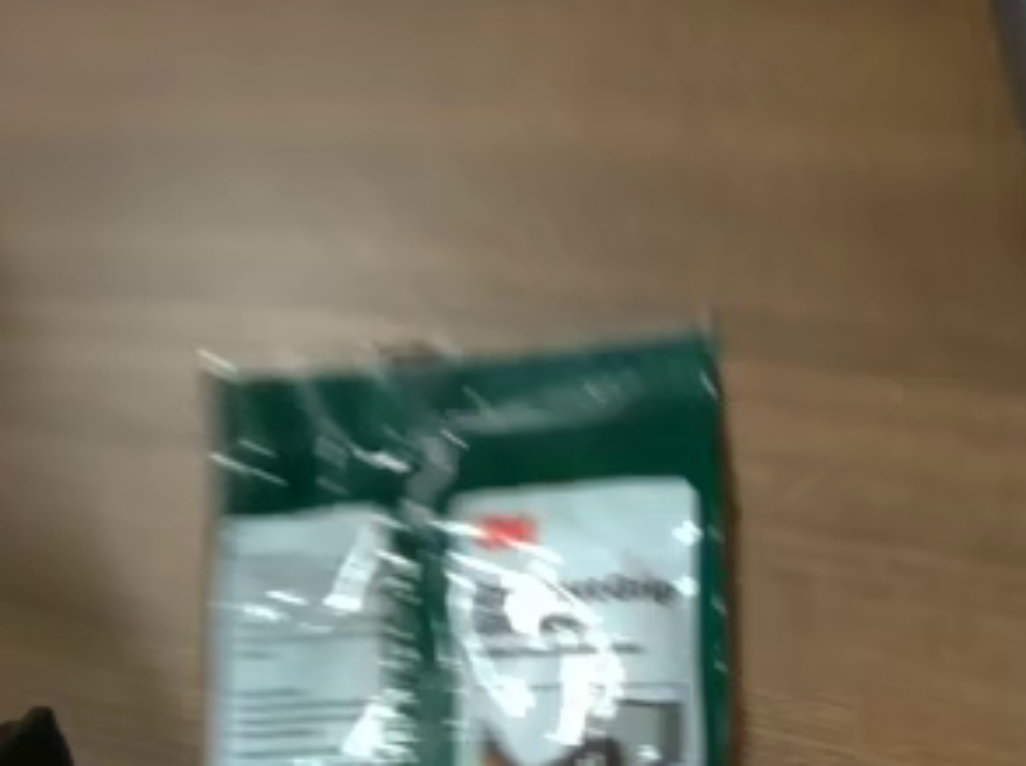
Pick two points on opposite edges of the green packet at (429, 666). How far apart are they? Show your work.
Physical span ≈ 13.7 cm
Endpoints: (211, 666), (726, 666)
Span in pixels = 726 - 211 = 515 px
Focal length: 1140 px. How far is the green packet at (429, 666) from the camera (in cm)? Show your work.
Depth = focal length · physical span / span in pixels = 1140 · 13.7 / 515 = 30.3 cm
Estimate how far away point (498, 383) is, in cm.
30.2
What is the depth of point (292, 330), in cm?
32.5
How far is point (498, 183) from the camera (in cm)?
31.8
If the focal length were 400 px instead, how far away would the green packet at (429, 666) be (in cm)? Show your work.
Depth = focal length · physical span / span in pixels = 400 · 13.7 / 515 = 10.6 cm
